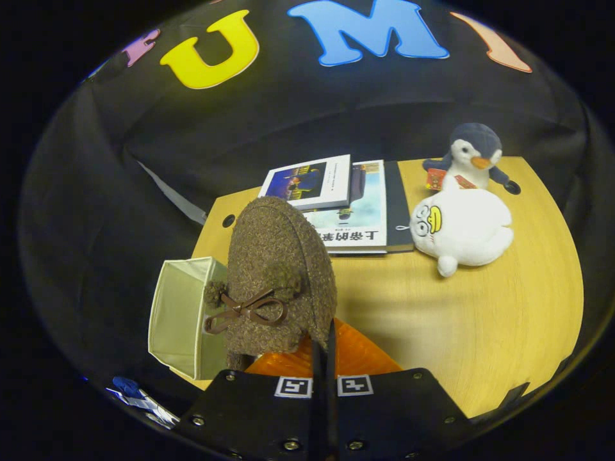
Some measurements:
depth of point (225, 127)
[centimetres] 59.9 cm
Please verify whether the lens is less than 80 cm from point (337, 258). yes
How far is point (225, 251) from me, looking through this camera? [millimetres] 619 mm
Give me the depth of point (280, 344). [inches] 3.8 in
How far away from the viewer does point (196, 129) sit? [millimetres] 613 mm
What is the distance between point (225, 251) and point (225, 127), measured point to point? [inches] 18.8 in
